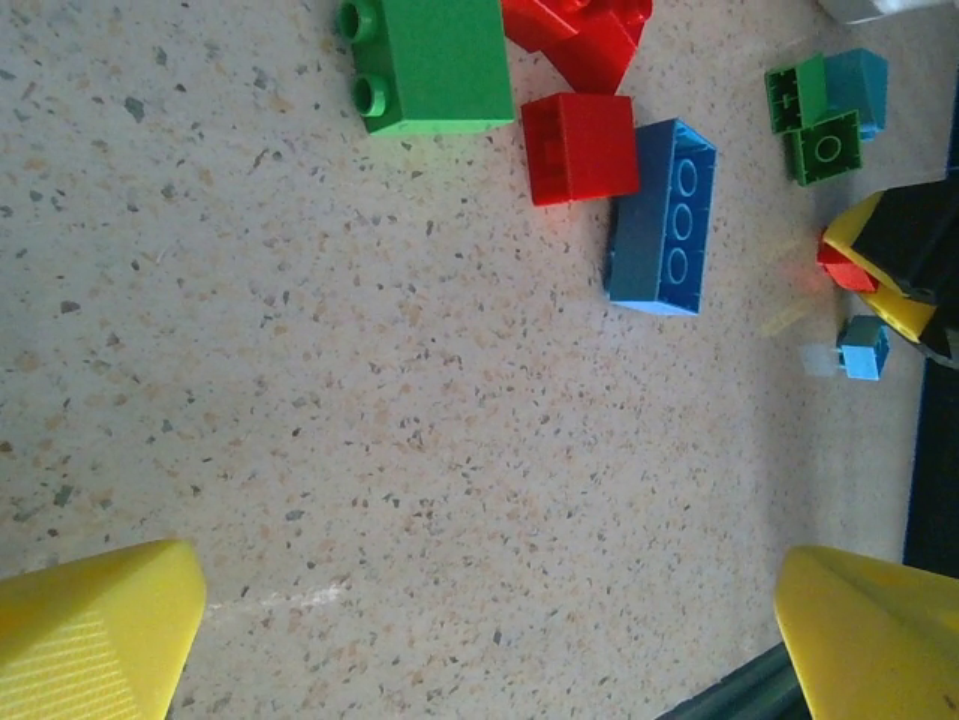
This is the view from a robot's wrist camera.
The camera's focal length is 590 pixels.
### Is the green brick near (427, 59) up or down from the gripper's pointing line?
Up

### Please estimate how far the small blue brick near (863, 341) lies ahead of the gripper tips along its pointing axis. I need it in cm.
Around 28.9 centimeters

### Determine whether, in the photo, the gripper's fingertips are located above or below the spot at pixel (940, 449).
Below

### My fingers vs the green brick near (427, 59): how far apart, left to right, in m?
Left by 0.015 meters

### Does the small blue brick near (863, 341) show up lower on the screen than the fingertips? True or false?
False

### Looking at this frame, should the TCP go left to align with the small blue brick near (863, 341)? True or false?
False

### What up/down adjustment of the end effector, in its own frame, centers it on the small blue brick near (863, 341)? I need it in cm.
Down by 9.3 centimeters

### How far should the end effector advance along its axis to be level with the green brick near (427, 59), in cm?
Around 8.7 centimeters

